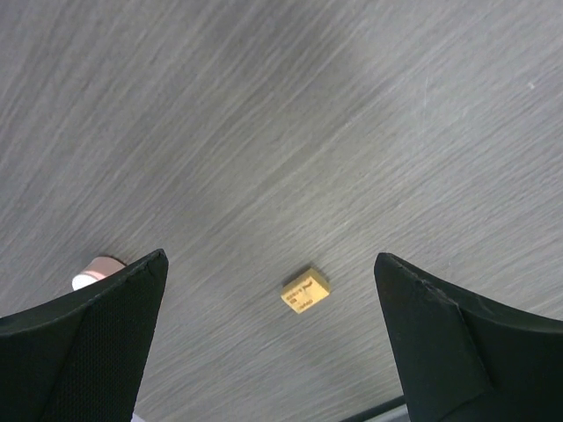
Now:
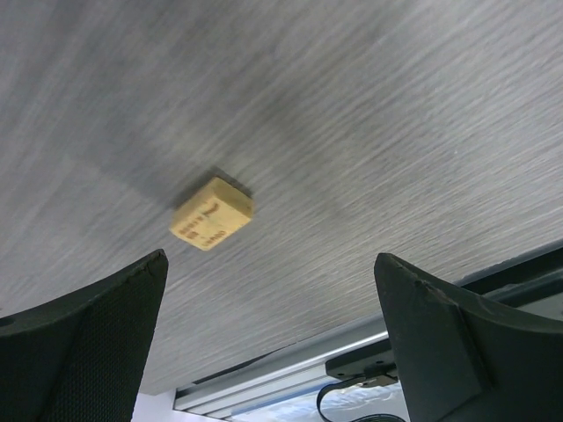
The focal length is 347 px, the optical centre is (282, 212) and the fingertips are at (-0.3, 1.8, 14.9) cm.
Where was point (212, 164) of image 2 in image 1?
[310, 260]
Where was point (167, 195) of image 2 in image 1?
[281, 276]
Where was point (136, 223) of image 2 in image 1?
[258, 293]
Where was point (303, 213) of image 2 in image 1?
[359, 295]
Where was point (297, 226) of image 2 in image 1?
[355, 305]
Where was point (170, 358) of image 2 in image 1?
[244, 420]
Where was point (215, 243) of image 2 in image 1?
[305, 308]
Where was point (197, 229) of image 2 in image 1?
[297, 297]
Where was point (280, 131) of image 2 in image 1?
[348, 245]
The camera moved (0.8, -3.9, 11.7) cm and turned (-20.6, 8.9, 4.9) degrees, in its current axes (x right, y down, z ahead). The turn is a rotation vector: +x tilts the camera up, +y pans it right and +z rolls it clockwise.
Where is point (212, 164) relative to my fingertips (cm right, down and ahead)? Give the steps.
In image 1: (310, 260)
Lens distortion: small
With the camera's turn undone = (310, 260) rotated by (20.6, -8.9, -4.9) degrees = (254, 133)
Shift in x = 254 - 212 = 42 px
Pixels from centre = 254 - 282 = -28 px
Depth = (focal length * move right - pixels from centre * move ahead) / shift = (347 * 0.8 - (-28) * 11.7) / 42 = (277.6 - (-327.6)) / 42 = 605.2 / 42 = 14.4 cm
Right of the camera = (x - centre x) * depth / focal length = (212 - 282) * 14.4 / 347 = -2.9 cm
Down from the camera = (y - centre y) * depth / focal length = (164 - 212) * 14.4 / 347 = -2.0 cm
Offset = (right, down, depth) - fingertips = (-2.9, -2.0, 14.4) - (-0.3, 1.8, 14.9) = (-2.6, -3.8, -0.5) cm
Is that point where the fingertips would close? no
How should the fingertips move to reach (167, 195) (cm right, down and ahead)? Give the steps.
In image 1: (281, 276)
Lens distortion: small
With the camera's turn undone = (281, 276) rotated by (20.6, -8.9, -4.9) degrees = (226, 152)
Shift in x = 226 - 167 = 59 px
Pixels from centre = 226 - 282 = -56 px
Depth = (focal length * move right - pixels from centre * move ahead) / shift = (347 * 0.8 - (-56) * 11.7) / 59 = (277.6 - (-655.2)) / 59 = 932.8 / 59 = 15.8 cm
Right of the camera = (x - centre x) * depth / focal length = (167 - 282) * 15.8 / 347 = -5.2 cm
Down from the camera = (y - centre y) * depth / focal length = (195 - 212) * 15.8 / 347 = -0.8 cm
Offset = (right, down, depth) - fingertips = (-5.2, -0.8, 15.8) - (-0.3, 1.8, 14.9) = (-4.9, -2.6, 0.9) cm
Is that point where the fingertips would close? no
